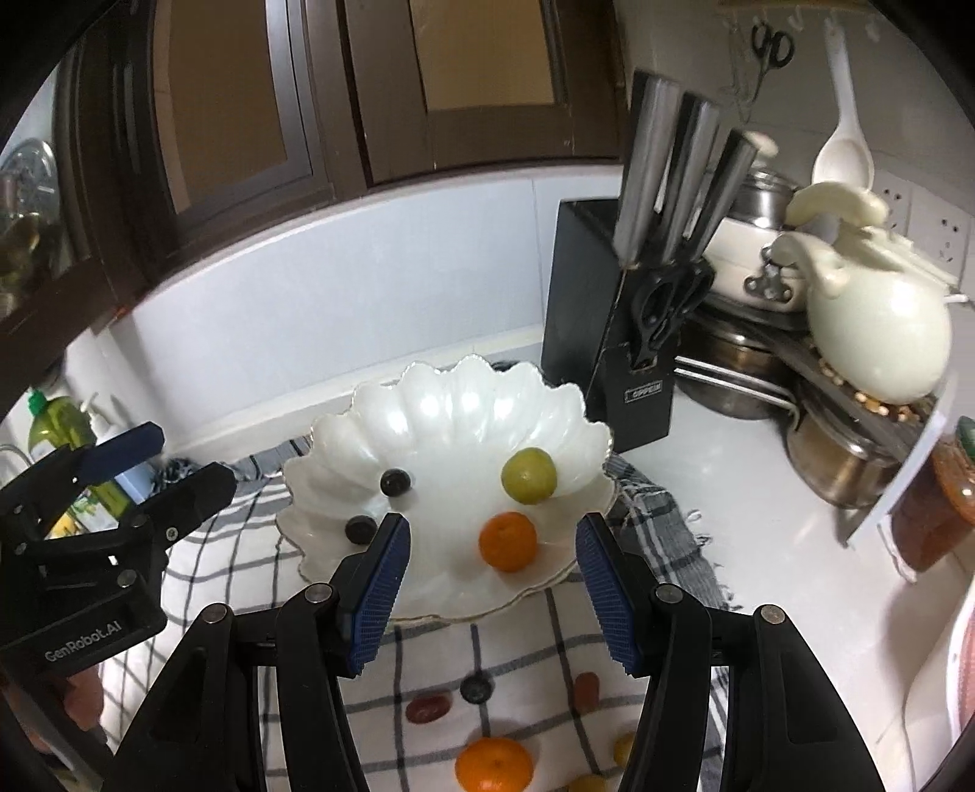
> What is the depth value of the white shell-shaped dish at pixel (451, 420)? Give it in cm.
40.2 cm
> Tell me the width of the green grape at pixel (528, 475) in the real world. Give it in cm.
4.7 cm
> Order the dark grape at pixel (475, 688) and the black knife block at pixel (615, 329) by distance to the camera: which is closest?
the dark grape
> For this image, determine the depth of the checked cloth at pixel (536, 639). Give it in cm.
23.6 cm
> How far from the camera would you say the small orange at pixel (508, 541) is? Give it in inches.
10.3 in
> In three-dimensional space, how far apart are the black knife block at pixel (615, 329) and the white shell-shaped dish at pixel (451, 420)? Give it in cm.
20.1 cm
